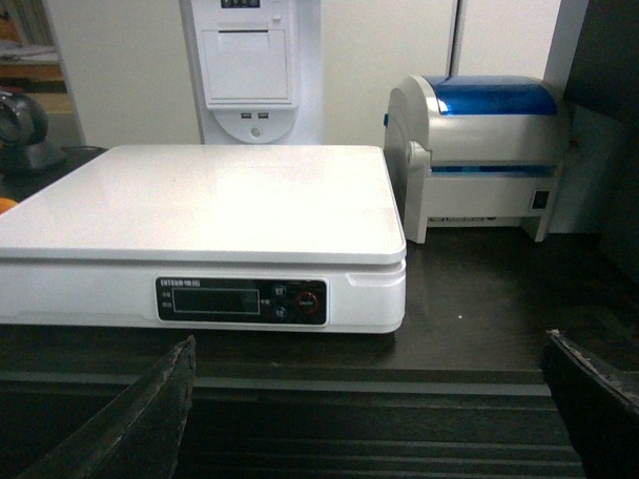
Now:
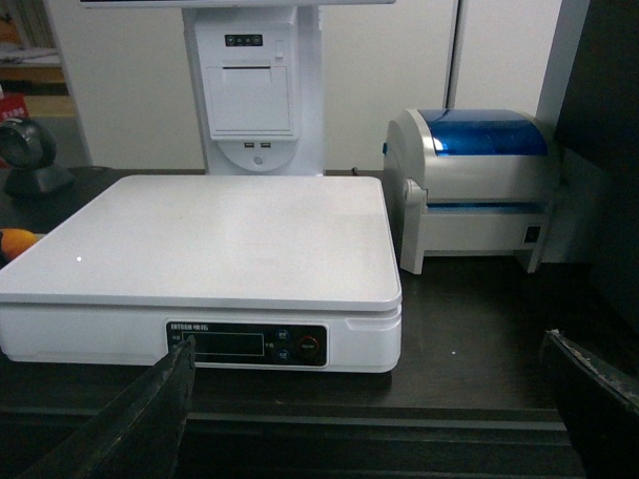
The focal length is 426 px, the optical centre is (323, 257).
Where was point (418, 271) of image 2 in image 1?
[422, 240]
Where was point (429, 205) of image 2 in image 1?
[433, 168]
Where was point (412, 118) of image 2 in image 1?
[416, 81]
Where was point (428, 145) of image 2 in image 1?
[432, 106]
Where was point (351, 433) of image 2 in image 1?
[352, 398]
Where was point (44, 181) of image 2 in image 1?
[36, 157]
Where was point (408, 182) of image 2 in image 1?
[411, 144]
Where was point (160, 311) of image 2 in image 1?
[148, 266]
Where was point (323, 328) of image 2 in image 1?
[322, 283]
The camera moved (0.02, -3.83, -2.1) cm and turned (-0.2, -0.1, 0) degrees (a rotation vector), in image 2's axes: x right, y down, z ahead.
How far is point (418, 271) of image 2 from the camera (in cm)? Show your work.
Match in image 1: (422, 240)
Lens distortion: small
With the camera's turn undone = (422, 240) rotated by (0.2, 0.1, 0) degrees = (423, 239)
Parallax in y = 239 - 271 = -32 px
Pixels from centre = 239 - 257 = -18 px
Depth = (focal length * move down - pixels from centre * move ahead) / parallax = (426 * (-3.83) - (-18) * (-2.1)) / (-32) = (-1631.58 - 37.8) / (-32) = -1669.38 / (-32) = 52.2 cm
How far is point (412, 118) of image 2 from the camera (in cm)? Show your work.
Match in image 1: (416, 81)
Lens distortion: small
With the camera's turn undone = (416, 81) rotated by (0.2, 0.1, 0) degrees = (417, 79)
Parallax in y = 79 - 118 = -39 px
Pixels from centre = 79 - 257 = -178 px
Depth = (focal length * move down - pixels from centre * move ahead) / parallax = (426 * (-3.83) - (-178) * (-2.1)) / (-39) = (-1631.58 - 373.8) / (-39) = -2005.38 / (-39) = 51.4 cm
